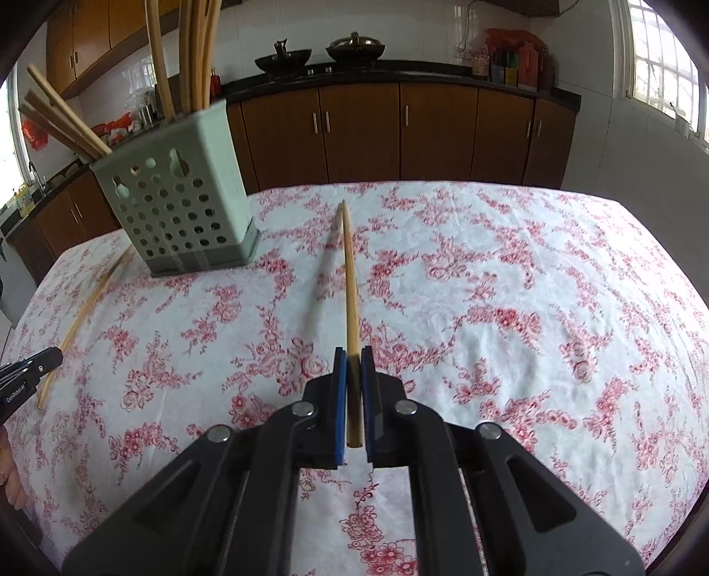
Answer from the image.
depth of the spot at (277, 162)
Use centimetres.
I'd say 123.5 centimetres.
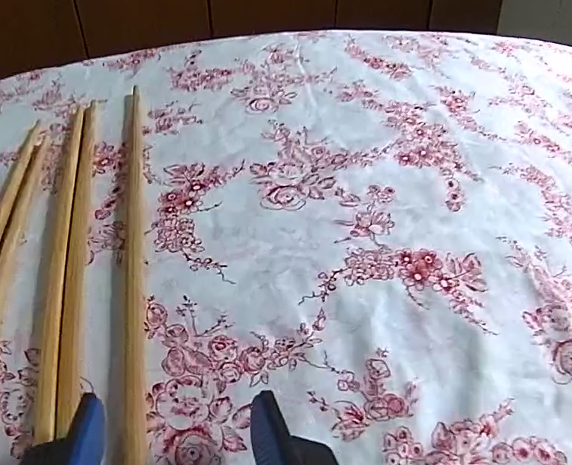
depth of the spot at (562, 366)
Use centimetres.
I'd say 15.4 centimetres.
